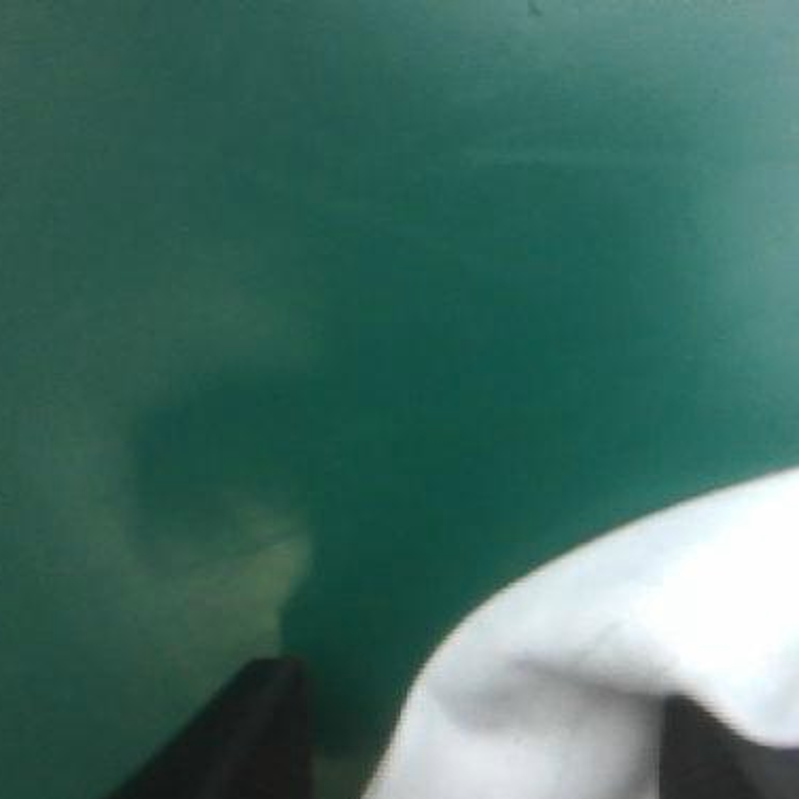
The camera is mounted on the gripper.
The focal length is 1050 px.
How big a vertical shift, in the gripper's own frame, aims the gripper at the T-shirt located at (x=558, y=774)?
down 0.007 m
